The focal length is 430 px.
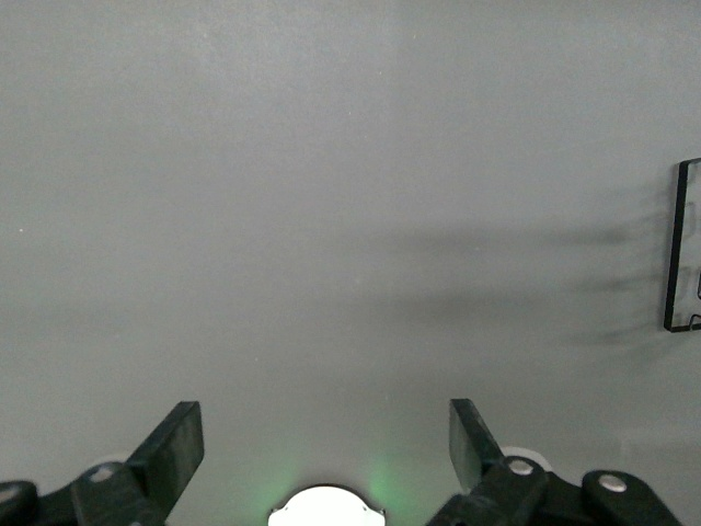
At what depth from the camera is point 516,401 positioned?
611 millimetres

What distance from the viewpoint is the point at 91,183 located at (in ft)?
1.696

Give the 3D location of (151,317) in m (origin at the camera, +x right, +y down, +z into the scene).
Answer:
(-0.275, 0.067, 0.575)

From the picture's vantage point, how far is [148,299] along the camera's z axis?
567mm

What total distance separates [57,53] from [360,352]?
1.666ft

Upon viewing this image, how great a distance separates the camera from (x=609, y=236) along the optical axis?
20.95 inches

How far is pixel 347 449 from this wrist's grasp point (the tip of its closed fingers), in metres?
0.525

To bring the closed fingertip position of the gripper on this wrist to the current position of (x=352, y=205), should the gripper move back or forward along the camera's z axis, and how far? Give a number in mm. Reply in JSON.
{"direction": "forward", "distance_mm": 359}

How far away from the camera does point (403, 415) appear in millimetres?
622

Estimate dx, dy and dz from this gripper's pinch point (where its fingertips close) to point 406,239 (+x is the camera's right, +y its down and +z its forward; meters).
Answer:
(0.077, -0.098, 0.372)

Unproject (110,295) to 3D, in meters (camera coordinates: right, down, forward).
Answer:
(-0.327, 0.037, 0.565)

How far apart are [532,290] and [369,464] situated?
357 mm

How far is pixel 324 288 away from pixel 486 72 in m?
0.321

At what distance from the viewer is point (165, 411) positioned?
0.625 m

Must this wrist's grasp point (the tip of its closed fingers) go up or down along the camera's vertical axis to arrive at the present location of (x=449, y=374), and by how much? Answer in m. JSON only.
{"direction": "down", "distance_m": 0.088}

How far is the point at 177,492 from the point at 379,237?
0.430 meters

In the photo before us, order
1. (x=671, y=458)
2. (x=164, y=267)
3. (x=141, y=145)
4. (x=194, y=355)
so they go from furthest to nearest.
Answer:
1. (x=671, y=458)
2. (x=194, y=355)
3. (x=164, y=267)
4. (x=141, y=145)

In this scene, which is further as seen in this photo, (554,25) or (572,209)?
(572,209)

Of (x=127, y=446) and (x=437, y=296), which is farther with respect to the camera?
(x=127, y=446)

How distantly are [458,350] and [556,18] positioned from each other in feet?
1.352

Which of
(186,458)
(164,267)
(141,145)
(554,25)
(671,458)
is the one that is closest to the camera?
(186,458)

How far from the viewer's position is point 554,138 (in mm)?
495

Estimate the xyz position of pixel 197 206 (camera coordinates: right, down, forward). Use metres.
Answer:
(-0.194, -0.076, 0.525)

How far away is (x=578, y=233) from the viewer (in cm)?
53.2

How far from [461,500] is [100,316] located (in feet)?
2.008

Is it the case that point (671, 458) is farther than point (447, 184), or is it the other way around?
point (671, 458)

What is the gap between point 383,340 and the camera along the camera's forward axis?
582 mm
